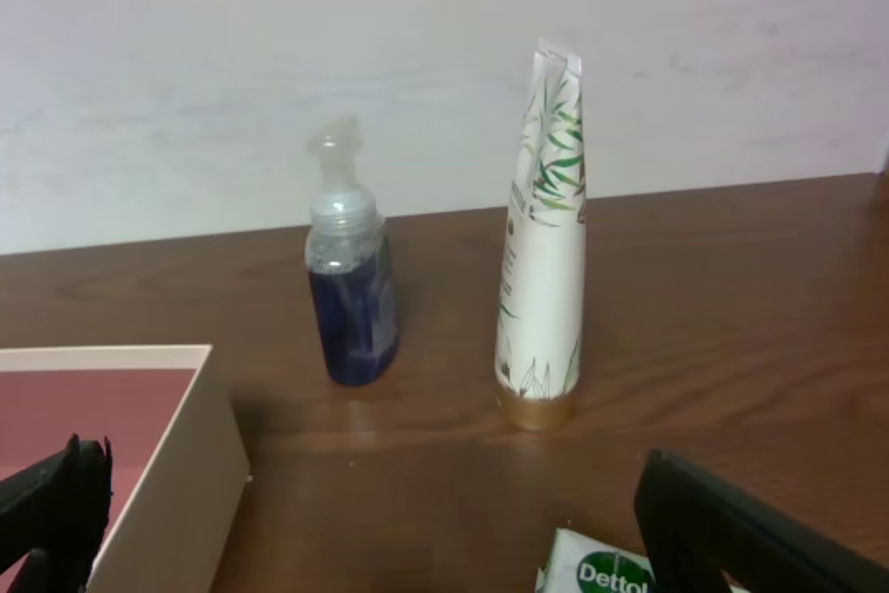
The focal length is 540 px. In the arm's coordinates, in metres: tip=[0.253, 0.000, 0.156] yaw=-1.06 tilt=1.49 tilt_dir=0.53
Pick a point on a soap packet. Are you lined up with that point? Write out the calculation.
Soap packet: at (591, 567)
Going straight down, the gripper lands: below the image
Offset right in the image ≈ 0.069 m
Offset up in the image ≈ 0.069 m
Image right, in the arm's axes = (cos(yaw), sin(yaw)) = (cos(-1.06), sin(-1.06)) = (0.489, -0.872)
Image up, in the arm's axes = (-sin(yaw), cos(yaw)) = (0.872, 0.489)
Move = offset right × image right + offset up × image up = 0.069 × (0.489, -0.872) + 0.069 × (0.872, 0.489) = (0.094, -0.026) m
Goal = tip + move = (0.253, 0.000) + (0.094, -0.026) = (0.347, -0.026) m
Length of the move = √(0.094² + (-0.026)²) = 0.098 m
Lined up (within 0.02 m)? 0.098 ≥ 0.02, so no
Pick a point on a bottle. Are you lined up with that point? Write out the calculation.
Bottle: at (348, 252)
Going straight down, the gripper lands: below the image
Offset right in the image ≈ -0.024 m
Offset up in the image ≈ 0.230 m
Image right, in the arm's axes = (cos(yaw), sin(yaw)) = (cos(-1.06), sin(-1.06)) = (0.489, -0.872)
Image up, in the arm's axes = (-sin(yaw), cos(yaw)) = (0.872, 0.489)
Move = offset right × image right + offset up × image up = -0.024 × (0.489, -0.872) + 0.230 × (0.872, 0.489) = (0.189, 0.133) m
Goal = tip + move = (0.253, 0.000) + (0.189, 0.133) = (0.442, 0.133) m
Length of the move = √(0.189² + 0.133²) = 0.231 m
Lined up (within 0.02 m)? 0.231 ≥ 0.02, so no
